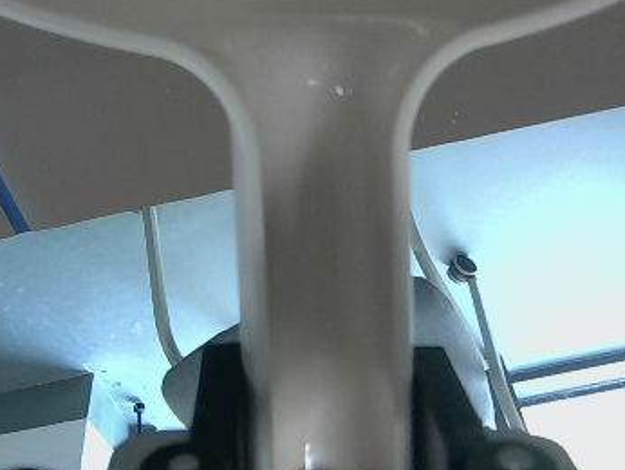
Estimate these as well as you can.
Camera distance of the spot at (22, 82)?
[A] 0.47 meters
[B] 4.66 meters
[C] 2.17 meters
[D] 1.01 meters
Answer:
[A]
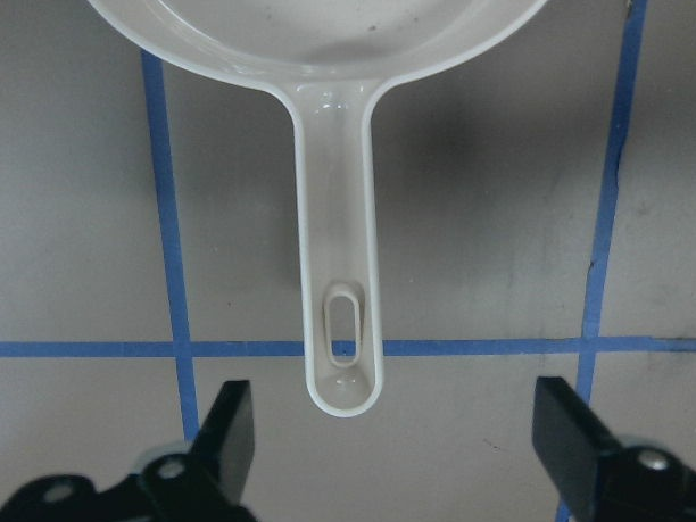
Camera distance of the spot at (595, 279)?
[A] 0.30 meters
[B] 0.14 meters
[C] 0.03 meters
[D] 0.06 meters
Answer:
[A]
